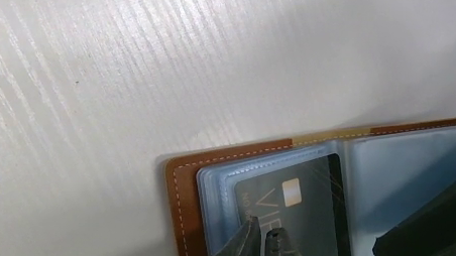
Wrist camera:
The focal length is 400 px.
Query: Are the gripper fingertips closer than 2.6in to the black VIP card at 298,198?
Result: Yes
